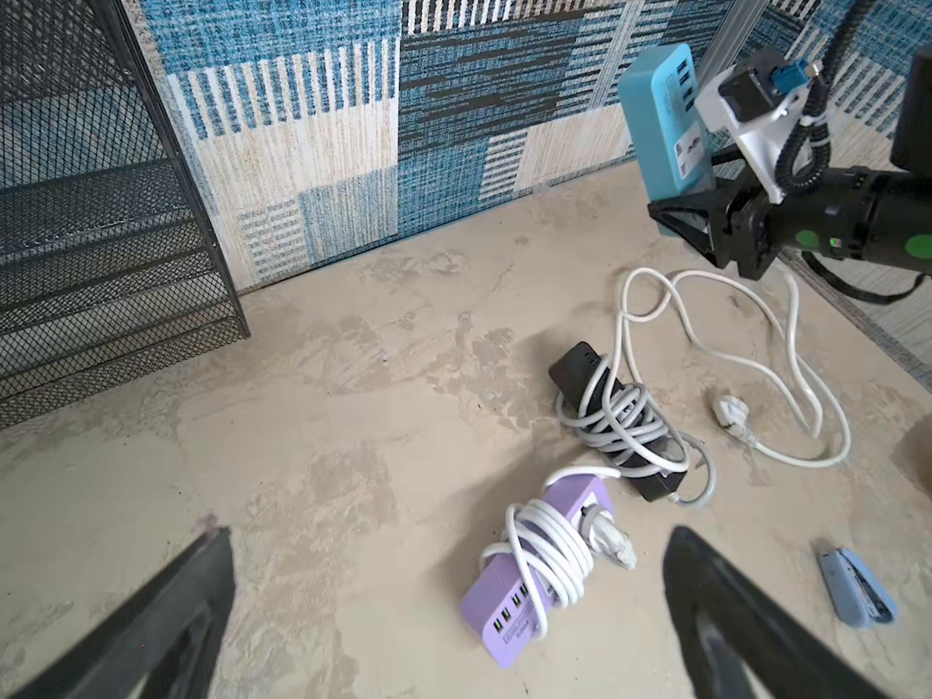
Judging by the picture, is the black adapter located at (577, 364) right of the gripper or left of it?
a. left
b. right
b. right

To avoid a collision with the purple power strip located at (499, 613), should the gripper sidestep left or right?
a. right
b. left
b. left

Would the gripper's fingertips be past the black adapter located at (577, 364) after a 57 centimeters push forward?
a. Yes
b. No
a. Yes

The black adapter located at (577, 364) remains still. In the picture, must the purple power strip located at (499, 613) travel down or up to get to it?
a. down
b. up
b. up

